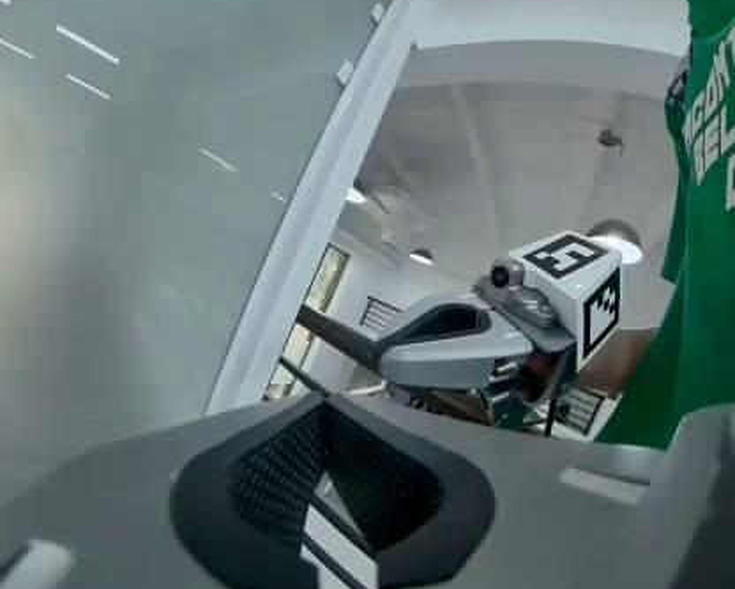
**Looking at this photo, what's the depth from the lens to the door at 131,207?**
I'd say 398 millimetres.

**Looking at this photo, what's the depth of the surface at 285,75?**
I'd say 543 millimetres.

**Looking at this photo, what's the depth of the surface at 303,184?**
I'd say 708 millimetres.

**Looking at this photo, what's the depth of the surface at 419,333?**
I'd say 204 millimetres.

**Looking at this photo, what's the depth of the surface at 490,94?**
I'd say 2306 millimetres.

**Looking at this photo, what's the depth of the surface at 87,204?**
I'd say 323 millimetres.

